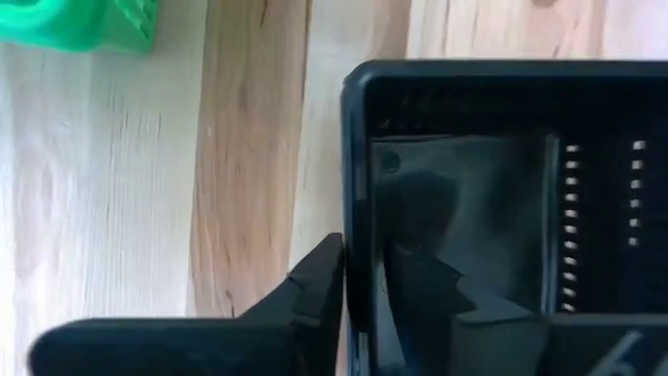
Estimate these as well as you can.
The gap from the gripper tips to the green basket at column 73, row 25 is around 101 mm.
